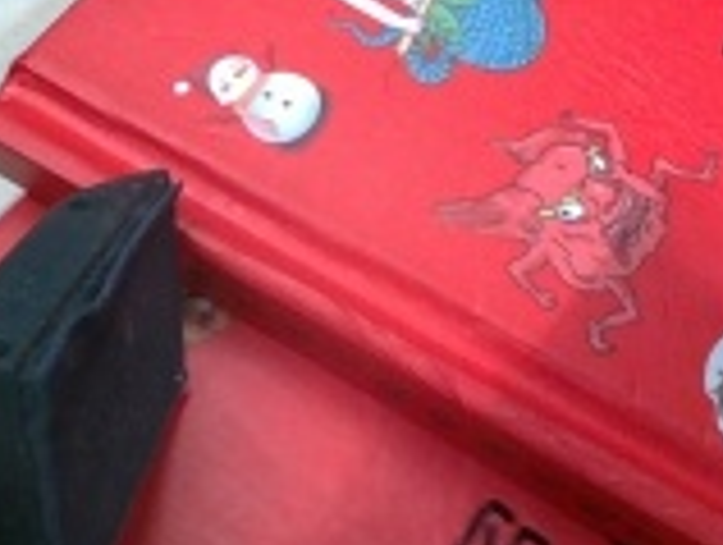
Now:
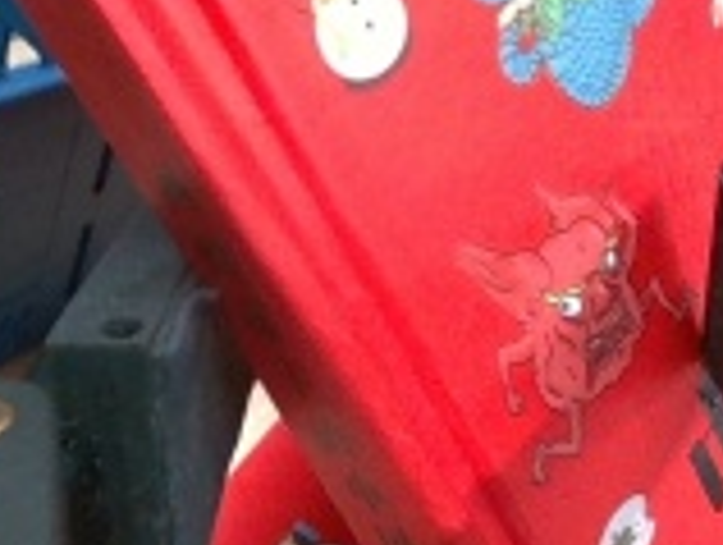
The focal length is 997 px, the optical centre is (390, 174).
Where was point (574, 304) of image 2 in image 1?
moved
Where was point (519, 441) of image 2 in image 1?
moved
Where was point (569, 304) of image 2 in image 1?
moved
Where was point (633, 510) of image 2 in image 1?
moved
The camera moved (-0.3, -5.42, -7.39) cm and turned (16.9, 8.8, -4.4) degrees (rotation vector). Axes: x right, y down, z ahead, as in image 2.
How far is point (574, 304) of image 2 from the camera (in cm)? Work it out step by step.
Same point in image 1: it moved, so can't triangulate
Depth by eye: about 8.8 cm
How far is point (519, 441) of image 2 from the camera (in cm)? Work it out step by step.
Same point in image 1: it moved, so can't triangulate
Depth by eye: about 8.2 cm
